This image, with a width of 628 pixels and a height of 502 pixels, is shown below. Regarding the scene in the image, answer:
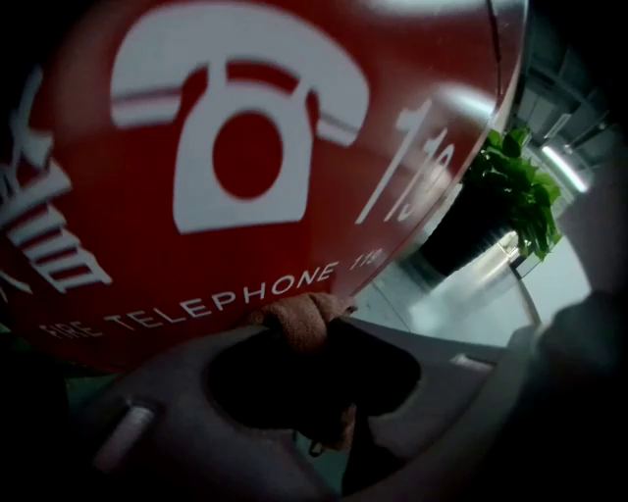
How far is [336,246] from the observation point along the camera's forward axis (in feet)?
0.284

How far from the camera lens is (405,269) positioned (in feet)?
1.569

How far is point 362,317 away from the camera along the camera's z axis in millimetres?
322

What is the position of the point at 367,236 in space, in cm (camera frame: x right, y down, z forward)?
(3.6, -0.7, 9.6)

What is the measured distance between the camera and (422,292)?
42.4cm

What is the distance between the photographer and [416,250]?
0.574m

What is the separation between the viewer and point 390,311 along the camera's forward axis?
14.00 inches

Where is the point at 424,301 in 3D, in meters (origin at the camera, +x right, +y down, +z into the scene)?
(0.364, 0.179, 0.403)

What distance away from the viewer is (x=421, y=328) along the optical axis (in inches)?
13.30

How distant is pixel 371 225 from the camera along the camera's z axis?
0.290 ft

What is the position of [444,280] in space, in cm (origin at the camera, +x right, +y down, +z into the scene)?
(55.1, 14.2, 49.1)

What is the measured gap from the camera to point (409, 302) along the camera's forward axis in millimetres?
389
